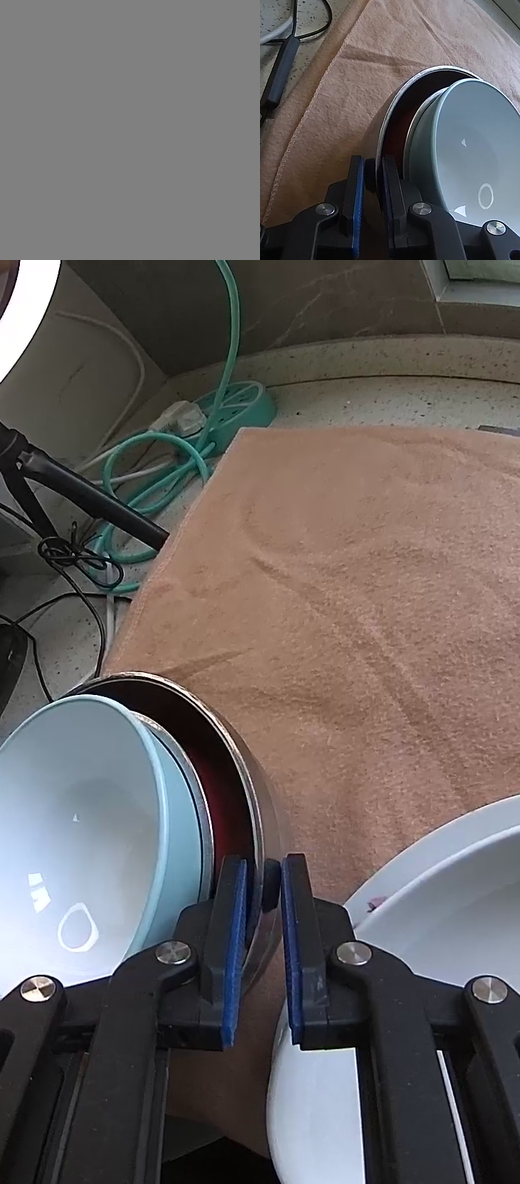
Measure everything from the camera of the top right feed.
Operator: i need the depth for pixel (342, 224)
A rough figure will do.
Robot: ~8 cm.
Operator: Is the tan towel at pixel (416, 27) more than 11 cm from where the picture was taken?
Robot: Yes.
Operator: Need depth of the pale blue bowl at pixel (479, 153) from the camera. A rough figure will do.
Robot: ~16 cm.
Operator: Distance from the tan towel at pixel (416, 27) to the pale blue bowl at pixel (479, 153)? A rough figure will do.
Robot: ~16 cm.
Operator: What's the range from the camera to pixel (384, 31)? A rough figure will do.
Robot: ~22 cm.
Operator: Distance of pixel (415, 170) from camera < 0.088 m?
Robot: No.
